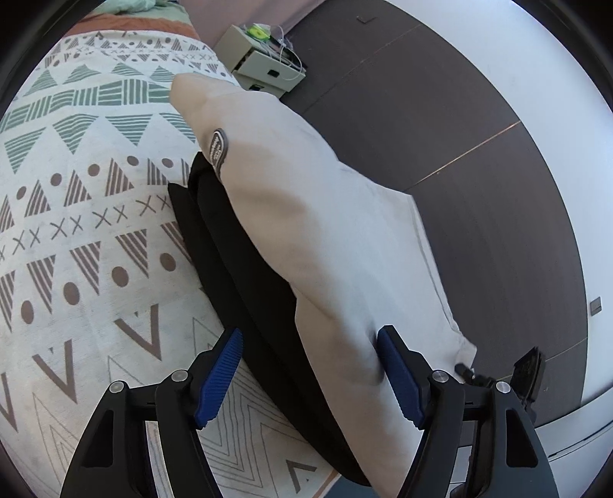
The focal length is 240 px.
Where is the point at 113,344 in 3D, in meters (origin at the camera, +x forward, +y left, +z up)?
(0.130, 0.152, -0.061)

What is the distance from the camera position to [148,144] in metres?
0.214

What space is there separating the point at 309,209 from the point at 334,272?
0.032 m

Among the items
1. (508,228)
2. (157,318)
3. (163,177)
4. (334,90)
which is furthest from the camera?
(334,90)

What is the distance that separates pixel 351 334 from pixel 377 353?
20mm

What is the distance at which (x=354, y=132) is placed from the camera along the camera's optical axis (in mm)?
1042

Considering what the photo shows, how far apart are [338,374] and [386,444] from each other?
6.0 cm

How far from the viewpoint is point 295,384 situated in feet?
0.605

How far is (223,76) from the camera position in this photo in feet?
1.295

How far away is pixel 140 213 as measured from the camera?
186mm

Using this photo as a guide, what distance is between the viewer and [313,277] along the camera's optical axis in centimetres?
10.7

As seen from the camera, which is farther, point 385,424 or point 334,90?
point 334,90

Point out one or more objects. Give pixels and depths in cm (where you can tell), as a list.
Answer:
- pale nightstand (264, 61)
- large beige garment (306, 214): 10.9 cm
- patterned bedspread (76, 191)

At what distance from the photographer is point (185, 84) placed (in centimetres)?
11.3

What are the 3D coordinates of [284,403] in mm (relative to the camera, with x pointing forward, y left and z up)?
(205, 23, -136)

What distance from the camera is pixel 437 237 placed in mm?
960

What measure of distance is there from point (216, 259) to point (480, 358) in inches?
52.94

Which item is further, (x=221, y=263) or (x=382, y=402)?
(x=221, y=263)
